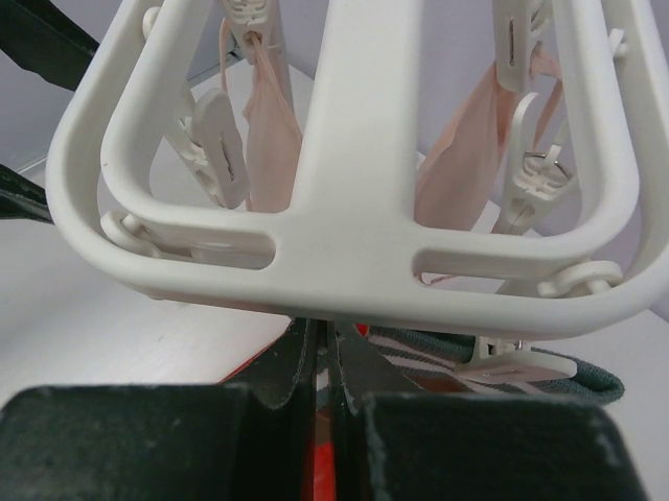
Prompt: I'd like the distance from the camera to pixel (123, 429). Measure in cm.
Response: 3.1 cm

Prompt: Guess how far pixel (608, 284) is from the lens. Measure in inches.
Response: 3.2 in

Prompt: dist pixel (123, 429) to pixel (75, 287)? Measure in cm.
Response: 56.3 cm

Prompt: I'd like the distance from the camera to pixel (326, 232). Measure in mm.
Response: 81 mm

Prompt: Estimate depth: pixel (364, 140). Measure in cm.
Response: 8.9 cm

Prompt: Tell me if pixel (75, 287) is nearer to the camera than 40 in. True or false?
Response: true

